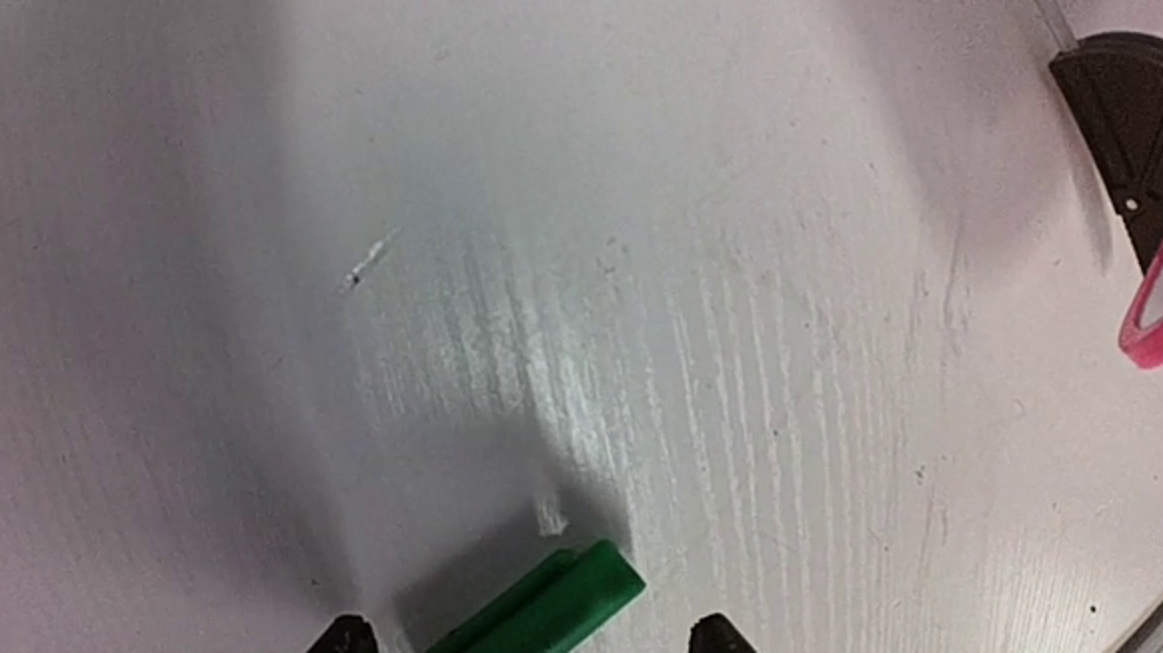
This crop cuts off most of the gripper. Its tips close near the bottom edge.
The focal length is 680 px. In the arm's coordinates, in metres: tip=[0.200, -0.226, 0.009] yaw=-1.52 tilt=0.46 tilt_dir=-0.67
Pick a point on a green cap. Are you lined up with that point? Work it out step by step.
Green cap: pixel (527, 637)
Going straight down, the gripper lands at: (518, 603)
Offset right in the image ≈ 0.002 m
Offset up in the image ≈ -0.007 m
Image right, in the arm's axes = (cos(yaw), sin(yaw)) = (cos(-1.52), sin(-1.52)) = (0.051, -0.999)
Image up, in the arm's axes = (-sin(yaw), cos(yaw)) = (0.999, 0.051)
Move = offset right × image right + offset up × image up = 0.002 × (0.051, -0.999) + (-0.007) × (0.999, 0.051) = (-0.007, -0.002) m
Goal = tip + move = (0.200, -0.226) + (-0.007, -0.002) = (0.193, -0.228) m
Length of the move = √((-0.007)² + (-0.002)²) = 0.007 m
Lined up (within 0.02 m)? 0.007 < 0.02, so yes
